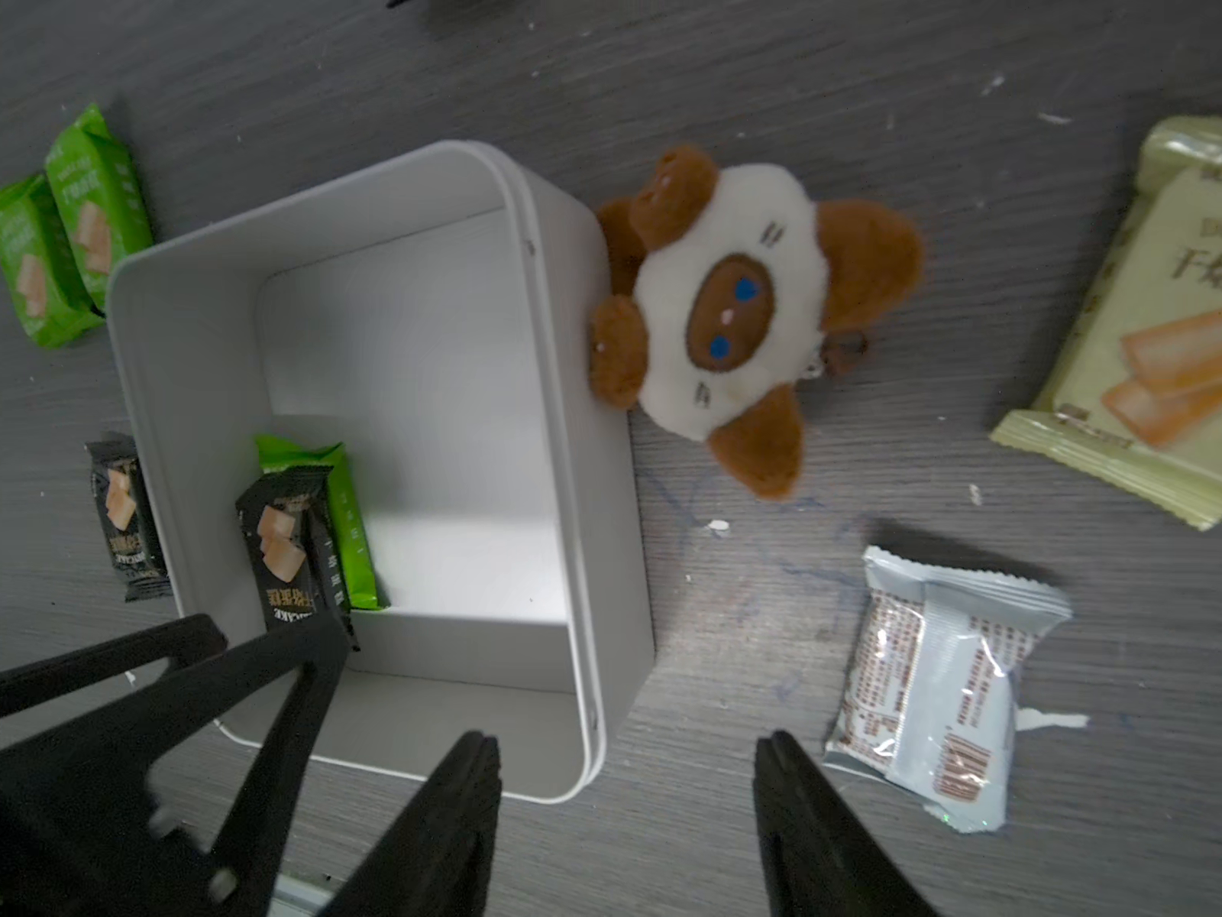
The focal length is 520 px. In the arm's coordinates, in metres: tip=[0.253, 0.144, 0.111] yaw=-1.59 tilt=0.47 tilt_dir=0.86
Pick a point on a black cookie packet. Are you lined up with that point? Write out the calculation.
Black cookie packet: pixel (286, 548)
Spot straight below the gripper: (747, 563)
Error right in the picture ≈ -0.188 m
Error up in the picture ≈ -0.007 m (measured parallel to the ground, though from here the point appears above the landing spot)
Picture right, in the arm's axes = (cos(yaw), sin(yaw)) = (cos(-1.59), sin(-1.59)) = (-0.019, -1.000)
Picture up, in the arm's axes = (-sin(yaw), cos(yaw)) = (1.000, -0.019)
Move = error right × picture right + error up × picture up = -0.188 × (-0.019, -1.000) + (-0.007) × (1.000, -0.019) = (-0.003, 0.188) m
Goal = tip + move = (0.253, 0.144) + (-0.003, 0.188) = (0.250, 0.332) m
Length of the move = √((-0.003)² + 0.188²) = 0.188 m
Lined up (within 0.02 m)? 0.188 ≥ 0.02, so no
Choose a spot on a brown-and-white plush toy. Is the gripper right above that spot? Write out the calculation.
Brown-and-white plush toy: pixel (723, 301)
Spot straight below the gripper: (747, 563)
Error right in the picture ≈ -0.003 m
Error up in the picture ≈ 0.082 m
Picture right, in the arm's axes = (cos(yaw), sin(yaw)) = (cos(-1.59), sin(-1.59)) = (-0.019, -1.000)
Picture up, in the arm's axes = (-sin(yaw), cos(yaw)) = (1.000, -0.019)
Move = error right × picture right + error up × picture up = -0.003 × (-0.019, -1.000) + 0.082 × (1.000, -0.019) = (0.082, 0.001) m
Goal = tip + move = (0.253, 0.144) + (0.082, 0.001) = (0.335, 0.145) m
Length of the move = √(0.082² + 0.001²) = 0.082 m
Lined up (within 0.02 m)? 0.082 ≥ 0.02, so no
